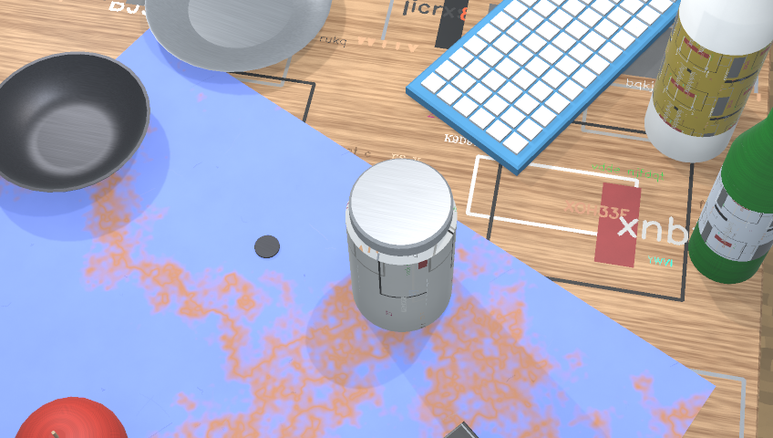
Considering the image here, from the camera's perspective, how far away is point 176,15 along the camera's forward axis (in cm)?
106.8

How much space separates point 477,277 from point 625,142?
0.188 metres

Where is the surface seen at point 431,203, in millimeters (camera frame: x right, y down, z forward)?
(32, -11, 809)

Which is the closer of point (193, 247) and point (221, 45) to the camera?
point (193, 247)

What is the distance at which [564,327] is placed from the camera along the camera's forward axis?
91.4 cm

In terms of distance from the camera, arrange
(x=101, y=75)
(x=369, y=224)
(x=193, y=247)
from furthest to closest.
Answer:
(x=101, y=75)
(x=193, y=247)
(x=369, y=224)

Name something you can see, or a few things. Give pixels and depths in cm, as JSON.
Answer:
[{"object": "bowl", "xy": [70, 120], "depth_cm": 101.7}, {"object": "coin", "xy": [266, 246], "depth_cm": 95.3}]

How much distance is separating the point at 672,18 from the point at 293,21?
0.351 m

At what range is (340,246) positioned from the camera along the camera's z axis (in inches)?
37.56

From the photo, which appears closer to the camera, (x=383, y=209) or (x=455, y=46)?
(x=383, y=209)

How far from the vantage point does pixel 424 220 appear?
2.632 feet

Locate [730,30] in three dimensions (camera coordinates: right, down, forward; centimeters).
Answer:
(25.2, -13.8, 83.6)

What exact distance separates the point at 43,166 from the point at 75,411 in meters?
0.270

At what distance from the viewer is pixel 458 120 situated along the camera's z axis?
0.998 meters

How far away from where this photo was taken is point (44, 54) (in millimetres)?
1061

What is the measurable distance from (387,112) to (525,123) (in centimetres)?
12.4

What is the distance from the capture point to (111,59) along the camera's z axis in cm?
101.6

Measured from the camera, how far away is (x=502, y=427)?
87.4 centimetres
